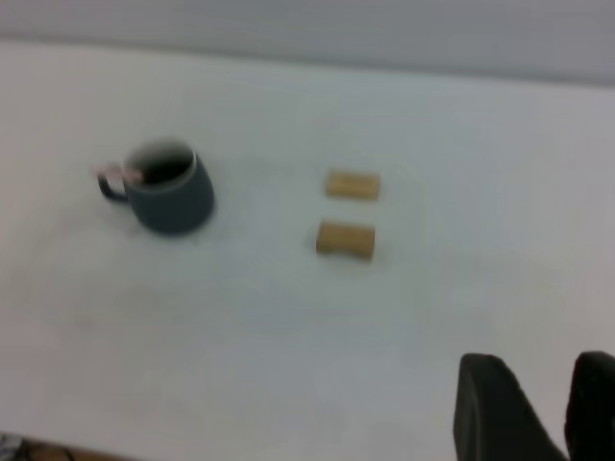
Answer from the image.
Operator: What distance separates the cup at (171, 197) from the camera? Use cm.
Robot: Approximately 61.1 centimetres
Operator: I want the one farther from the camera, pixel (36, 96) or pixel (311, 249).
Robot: Pixel (36, 96)
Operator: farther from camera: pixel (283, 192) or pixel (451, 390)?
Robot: Pixel (283, 192)
